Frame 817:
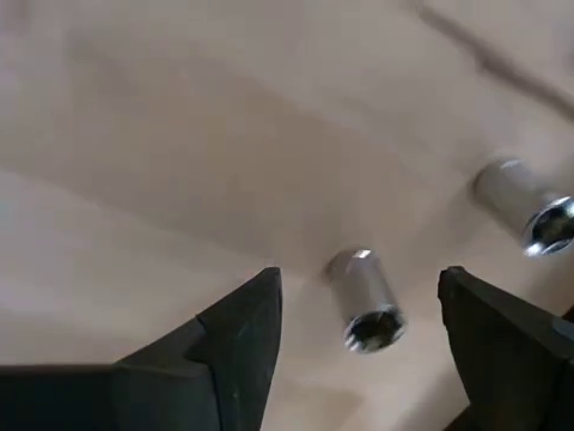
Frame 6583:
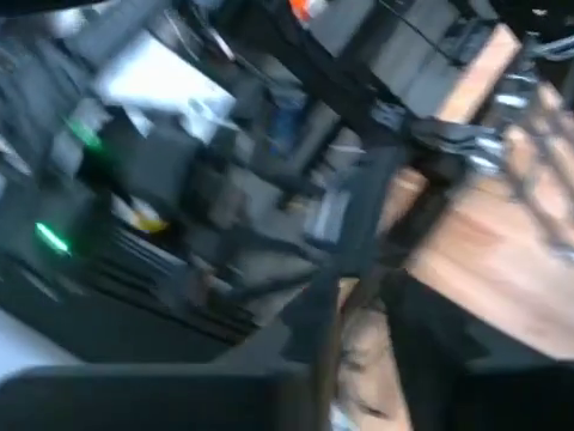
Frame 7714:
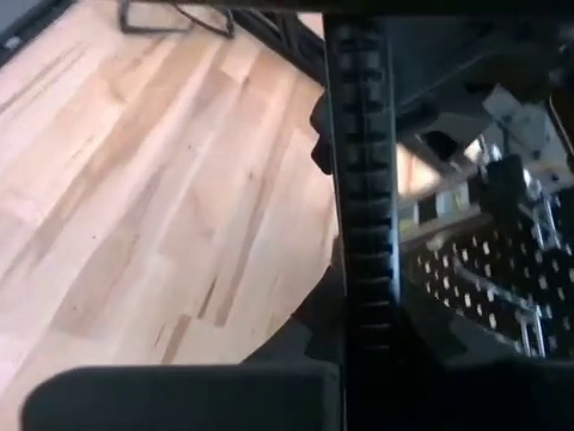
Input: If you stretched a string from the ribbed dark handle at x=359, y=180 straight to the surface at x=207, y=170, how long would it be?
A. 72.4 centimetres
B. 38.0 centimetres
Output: B. 38.0 centimetres
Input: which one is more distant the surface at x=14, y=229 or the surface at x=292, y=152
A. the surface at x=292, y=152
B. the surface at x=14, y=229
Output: A. the surface at x=292, y=152
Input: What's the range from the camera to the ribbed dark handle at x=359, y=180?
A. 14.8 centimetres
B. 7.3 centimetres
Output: B. 7.3 centimetres
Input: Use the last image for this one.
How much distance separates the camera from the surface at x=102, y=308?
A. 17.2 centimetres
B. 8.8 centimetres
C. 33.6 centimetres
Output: C. 33.6 centimetres
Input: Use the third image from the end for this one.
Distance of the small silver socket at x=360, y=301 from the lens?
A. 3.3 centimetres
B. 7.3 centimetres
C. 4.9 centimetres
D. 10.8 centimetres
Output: D. 10.8 centimetres
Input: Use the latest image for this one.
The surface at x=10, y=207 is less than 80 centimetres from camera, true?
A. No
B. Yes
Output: B. Yes
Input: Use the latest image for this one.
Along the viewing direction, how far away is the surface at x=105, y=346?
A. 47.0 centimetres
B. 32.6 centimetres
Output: B. 32.6 centimetres
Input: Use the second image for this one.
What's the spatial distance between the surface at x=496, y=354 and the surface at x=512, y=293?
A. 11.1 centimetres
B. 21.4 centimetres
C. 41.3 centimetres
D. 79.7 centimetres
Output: C. 41.3 centimetres
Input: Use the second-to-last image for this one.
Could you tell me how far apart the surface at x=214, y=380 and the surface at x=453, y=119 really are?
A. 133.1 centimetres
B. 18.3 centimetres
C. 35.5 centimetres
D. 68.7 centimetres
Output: D. 68.7 centimetres
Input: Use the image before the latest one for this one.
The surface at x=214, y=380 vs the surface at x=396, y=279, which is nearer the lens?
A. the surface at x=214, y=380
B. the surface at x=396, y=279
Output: A. the surface at x=214, y=380
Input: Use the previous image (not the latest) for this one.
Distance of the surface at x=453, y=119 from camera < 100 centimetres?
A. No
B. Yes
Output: B. Yes
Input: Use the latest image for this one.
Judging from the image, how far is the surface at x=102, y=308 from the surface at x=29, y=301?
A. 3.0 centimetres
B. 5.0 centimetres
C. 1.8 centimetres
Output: B. 5.0 centimetres
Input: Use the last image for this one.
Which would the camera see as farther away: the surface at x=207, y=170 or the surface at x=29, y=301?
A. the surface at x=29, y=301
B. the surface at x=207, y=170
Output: B. the surface at x=207, y=170
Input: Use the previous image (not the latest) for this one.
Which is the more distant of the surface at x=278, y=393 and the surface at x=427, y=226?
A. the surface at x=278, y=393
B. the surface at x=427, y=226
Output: B. the surface at x=427, y=226
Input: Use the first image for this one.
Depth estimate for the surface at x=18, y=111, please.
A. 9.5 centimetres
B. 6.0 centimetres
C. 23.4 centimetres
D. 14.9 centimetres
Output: A. 9.5 centimetres
